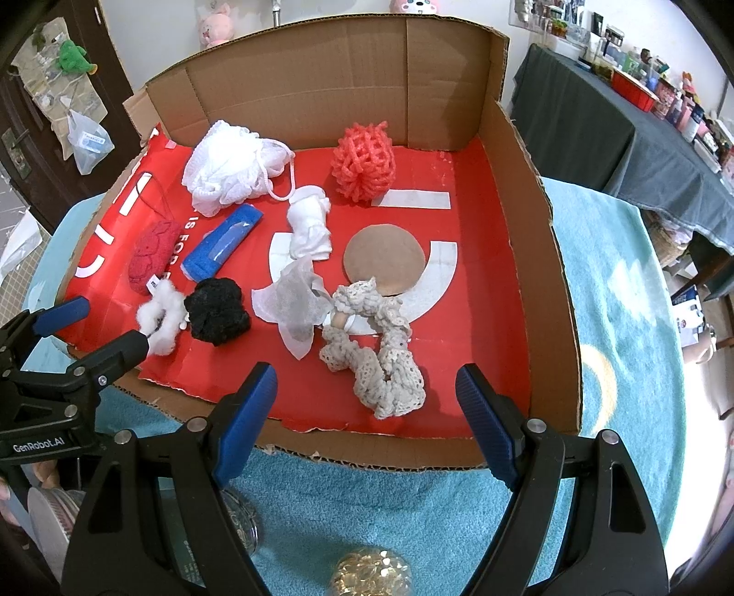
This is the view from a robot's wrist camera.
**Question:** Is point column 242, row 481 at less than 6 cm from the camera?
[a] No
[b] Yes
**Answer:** [a]

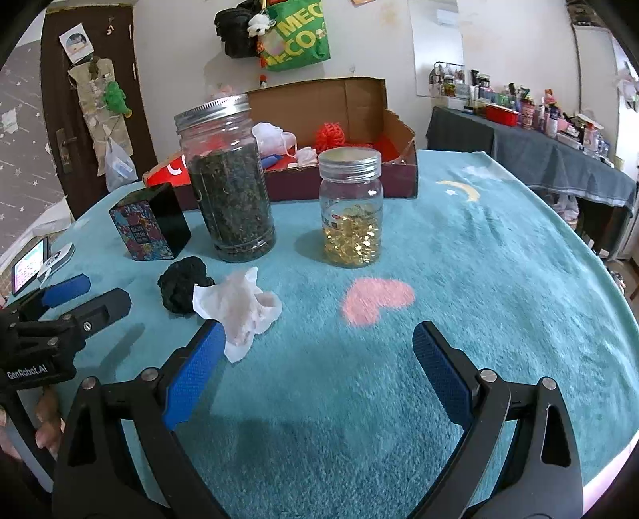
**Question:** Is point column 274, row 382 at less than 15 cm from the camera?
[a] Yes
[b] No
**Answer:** [a]

